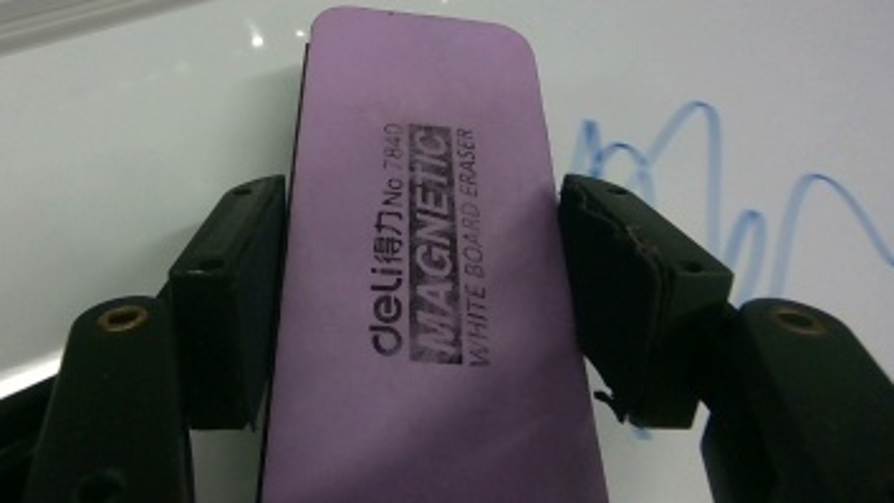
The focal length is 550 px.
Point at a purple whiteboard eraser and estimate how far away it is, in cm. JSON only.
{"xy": [433, 395], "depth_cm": 7.7}
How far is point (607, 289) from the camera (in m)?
0.08
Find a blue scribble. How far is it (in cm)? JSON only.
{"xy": [748, 231], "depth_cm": 14.2}
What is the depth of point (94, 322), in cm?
6.4
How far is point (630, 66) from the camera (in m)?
0.17
